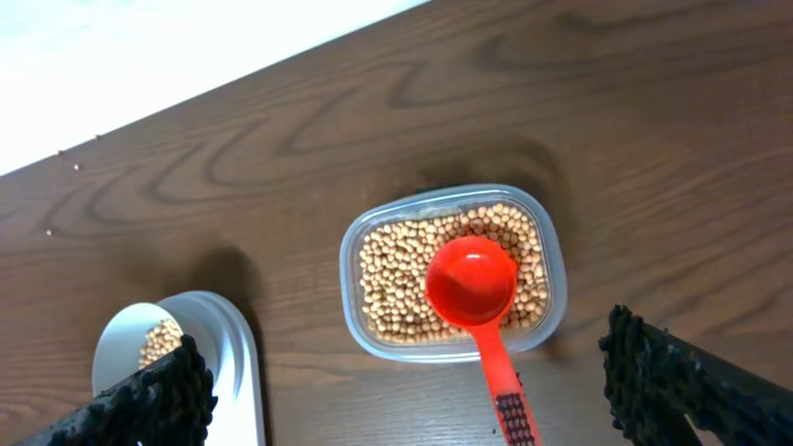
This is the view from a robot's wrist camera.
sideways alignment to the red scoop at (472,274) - 5.8 centimetres right
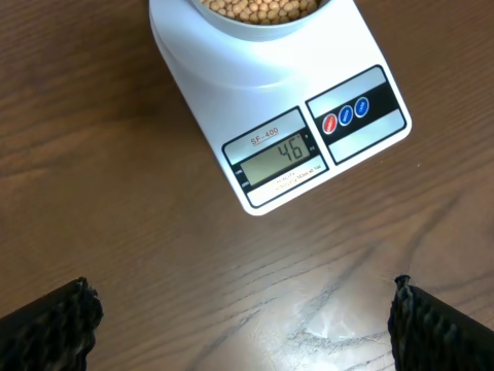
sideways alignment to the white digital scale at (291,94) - 3.4 centimetres right
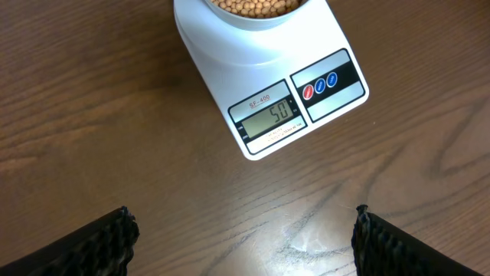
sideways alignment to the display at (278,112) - 3.3 centimetres right
